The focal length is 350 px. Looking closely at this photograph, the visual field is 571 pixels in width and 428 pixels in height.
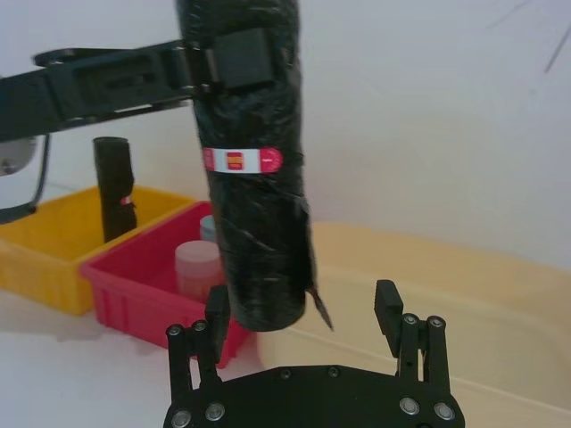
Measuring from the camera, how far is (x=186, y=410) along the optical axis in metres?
0.10

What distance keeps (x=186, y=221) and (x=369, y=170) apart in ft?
0.94

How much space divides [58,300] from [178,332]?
0.33 m

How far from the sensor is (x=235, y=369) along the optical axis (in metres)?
0.34

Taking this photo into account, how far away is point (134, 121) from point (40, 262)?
34.7 centimetres

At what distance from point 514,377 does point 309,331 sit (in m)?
0.22

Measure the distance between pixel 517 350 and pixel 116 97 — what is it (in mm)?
479

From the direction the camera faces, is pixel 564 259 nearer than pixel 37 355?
No

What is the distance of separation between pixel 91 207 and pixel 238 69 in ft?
1.75

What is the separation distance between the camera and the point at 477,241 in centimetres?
51.9

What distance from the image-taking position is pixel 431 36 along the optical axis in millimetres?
453

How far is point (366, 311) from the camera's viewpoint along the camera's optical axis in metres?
0.45

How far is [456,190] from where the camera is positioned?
1.657 feet

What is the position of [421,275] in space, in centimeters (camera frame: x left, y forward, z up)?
(-19.3, 49.8, -8.9)

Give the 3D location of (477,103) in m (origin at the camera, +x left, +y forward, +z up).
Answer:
(-0.254, 0.462, 0.145)

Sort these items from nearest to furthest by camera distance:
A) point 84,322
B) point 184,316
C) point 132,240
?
point 184,316, point 84,322, point 132,240

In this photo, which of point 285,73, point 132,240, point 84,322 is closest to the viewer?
point 285,73

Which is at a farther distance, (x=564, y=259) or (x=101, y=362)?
(x=564, y=259)

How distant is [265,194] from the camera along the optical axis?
5.76 inches

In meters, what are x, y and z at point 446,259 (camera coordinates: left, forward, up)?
(-0.221, 0.483, -0.064)

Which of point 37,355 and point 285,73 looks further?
point 37,355

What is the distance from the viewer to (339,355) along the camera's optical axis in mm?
276

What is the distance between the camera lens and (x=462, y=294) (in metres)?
0.49
